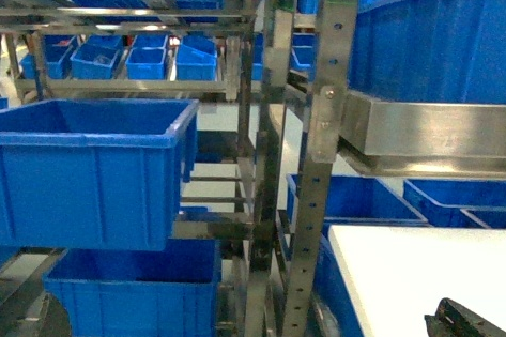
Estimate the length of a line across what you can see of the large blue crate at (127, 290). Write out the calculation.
Actual size ~ 38.6 cm
Edges: (49, 290), (216, 290)
Size in pixels = 216 - 49 = 167 px
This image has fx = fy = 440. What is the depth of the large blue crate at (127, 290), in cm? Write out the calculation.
Distance = focal length * actual size / size in pixels = 440 * 38.6 / 167 = 101.7 cm
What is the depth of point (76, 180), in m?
0.60
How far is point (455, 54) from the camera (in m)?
0.56
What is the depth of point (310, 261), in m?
0.84
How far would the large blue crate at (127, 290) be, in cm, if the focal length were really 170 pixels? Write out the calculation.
Distance = focal length * actual size / size in pixels = 170 * 38.6 / 167 = 39.3 cm
